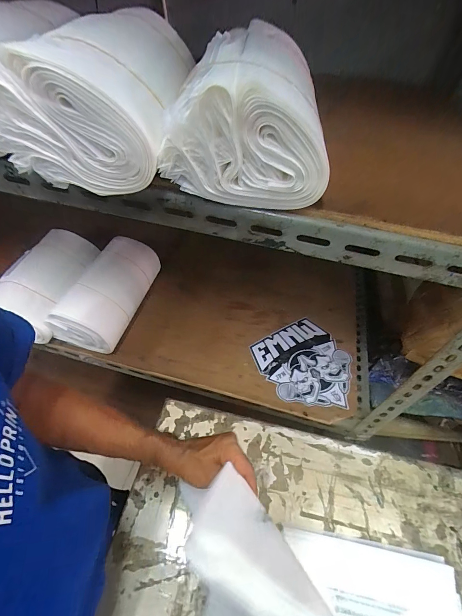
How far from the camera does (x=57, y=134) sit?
263 mm

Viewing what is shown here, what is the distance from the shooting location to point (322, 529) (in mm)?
491

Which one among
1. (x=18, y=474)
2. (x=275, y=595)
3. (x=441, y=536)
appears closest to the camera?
(x=18, y=474)

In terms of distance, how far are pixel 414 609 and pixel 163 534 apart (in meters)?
0.370

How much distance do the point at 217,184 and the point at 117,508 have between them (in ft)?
1.705

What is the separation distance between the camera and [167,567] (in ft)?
1.469

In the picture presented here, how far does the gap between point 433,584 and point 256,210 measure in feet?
1.916

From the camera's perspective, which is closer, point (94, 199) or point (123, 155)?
point (123, 155)

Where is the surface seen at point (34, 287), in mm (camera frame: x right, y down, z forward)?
(-387, -40, 599)

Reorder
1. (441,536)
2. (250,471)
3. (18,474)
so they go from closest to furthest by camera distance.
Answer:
(18,474)
(250,471)
(441,536)

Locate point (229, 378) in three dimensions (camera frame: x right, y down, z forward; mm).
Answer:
(-2, 140, 608)

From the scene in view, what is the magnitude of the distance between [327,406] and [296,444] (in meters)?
0.093

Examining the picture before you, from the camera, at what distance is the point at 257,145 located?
0.254 m

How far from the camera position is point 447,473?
55.4 centimetres

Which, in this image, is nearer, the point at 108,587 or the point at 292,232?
the point at 292,232

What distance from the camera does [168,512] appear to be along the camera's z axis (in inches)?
19.28

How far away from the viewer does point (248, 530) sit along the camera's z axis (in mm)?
321

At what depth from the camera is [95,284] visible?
0.600 meters

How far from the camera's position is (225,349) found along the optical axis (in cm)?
65.6

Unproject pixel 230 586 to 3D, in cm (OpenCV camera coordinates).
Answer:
(-0.1, 24.2, 26.3)

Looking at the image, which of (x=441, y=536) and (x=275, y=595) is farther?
(x=441, y=536)

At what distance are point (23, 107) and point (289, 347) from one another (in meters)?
0.578

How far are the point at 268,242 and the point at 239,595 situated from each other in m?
0.328
